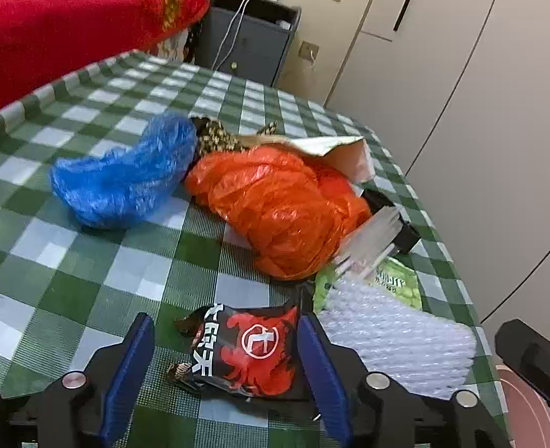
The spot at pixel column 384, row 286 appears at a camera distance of 23.8 centimeters.
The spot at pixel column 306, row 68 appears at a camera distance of 144.8 centimeters.
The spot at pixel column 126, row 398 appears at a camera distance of 7.1 centimeters.
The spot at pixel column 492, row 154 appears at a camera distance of 50.1 centimeters.
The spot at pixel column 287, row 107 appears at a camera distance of 49.4 centimeters.
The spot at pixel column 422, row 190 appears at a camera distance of 70.4 centimeters.
